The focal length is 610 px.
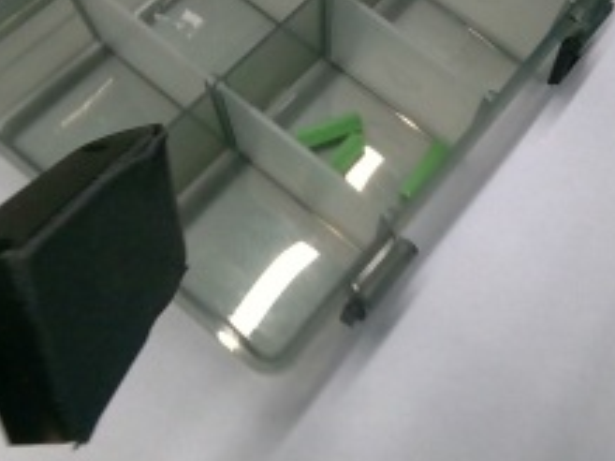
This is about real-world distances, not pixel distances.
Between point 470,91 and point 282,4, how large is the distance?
79 mm

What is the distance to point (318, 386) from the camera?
0.615 ft

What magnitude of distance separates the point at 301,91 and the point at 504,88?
7.5 centimetres

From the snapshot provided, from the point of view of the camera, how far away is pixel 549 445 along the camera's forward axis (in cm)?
18.0

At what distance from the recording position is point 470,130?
0.167 metres

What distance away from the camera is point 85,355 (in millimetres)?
80

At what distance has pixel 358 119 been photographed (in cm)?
20.9

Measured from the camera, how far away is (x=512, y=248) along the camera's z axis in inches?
7.89

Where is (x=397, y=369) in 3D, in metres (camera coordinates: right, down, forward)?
(0.028, 0.043, 0.189)

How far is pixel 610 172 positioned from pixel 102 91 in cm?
18.2

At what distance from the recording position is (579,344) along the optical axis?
190 mm

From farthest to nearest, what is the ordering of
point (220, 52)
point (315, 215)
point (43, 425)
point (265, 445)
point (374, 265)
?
point (220, 52)
point (315, 215)
point (265, 445)
point (374, 265)
point (43, 425)

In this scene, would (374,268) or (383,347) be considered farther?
(383,347)

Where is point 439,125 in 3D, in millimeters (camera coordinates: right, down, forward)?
(45, -36, 203)

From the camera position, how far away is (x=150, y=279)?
0.093 m

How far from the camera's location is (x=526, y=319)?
193 mm

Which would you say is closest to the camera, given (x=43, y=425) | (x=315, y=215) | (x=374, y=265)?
(x=43, y=425)

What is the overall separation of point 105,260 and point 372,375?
0.398ft

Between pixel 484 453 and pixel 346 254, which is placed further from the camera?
pixel 346 254

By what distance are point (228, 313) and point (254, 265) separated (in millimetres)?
17

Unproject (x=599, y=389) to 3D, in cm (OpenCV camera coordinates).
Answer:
(9.4, 5.1, 18.5)

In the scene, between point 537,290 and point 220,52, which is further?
point 220,52

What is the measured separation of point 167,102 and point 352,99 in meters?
0.064
